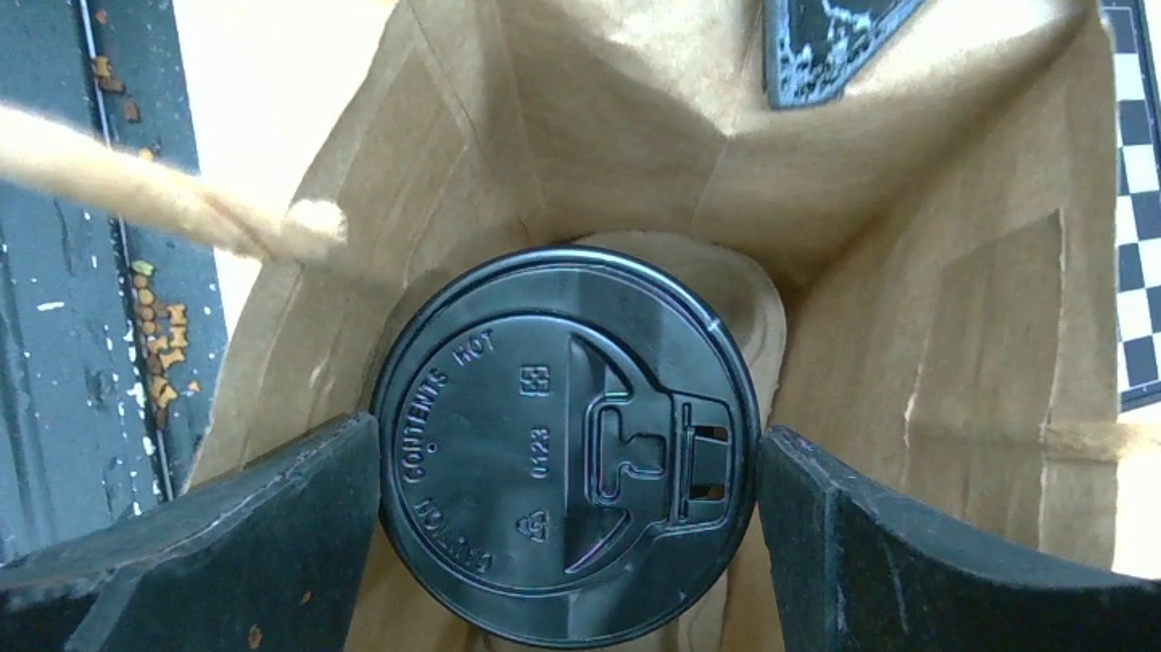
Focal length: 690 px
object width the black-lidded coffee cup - 8 cm
